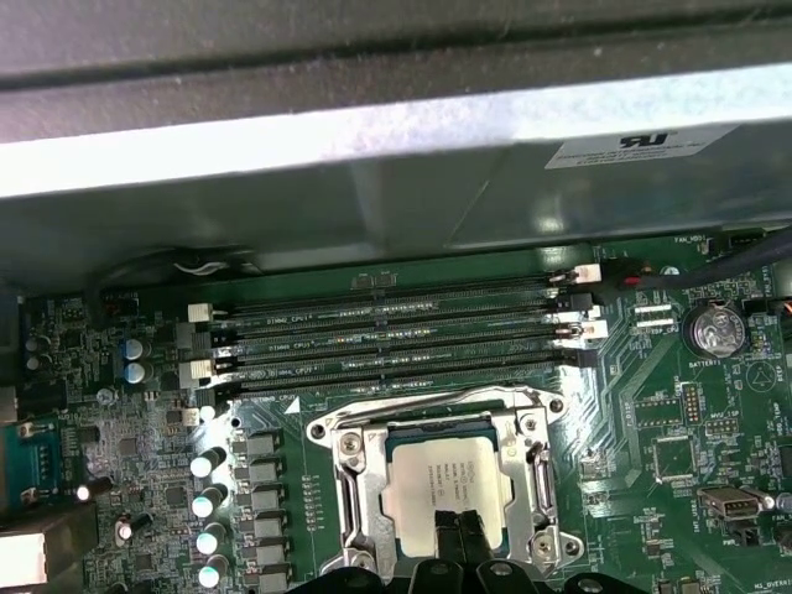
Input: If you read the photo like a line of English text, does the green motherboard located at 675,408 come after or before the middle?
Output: after
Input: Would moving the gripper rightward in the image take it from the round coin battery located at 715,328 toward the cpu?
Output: no
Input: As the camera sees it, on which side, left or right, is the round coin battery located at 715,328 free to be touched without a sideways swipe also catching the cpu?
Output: right
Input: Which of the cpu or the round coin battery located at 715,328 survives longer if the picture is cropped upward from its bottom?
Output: the round coin battery
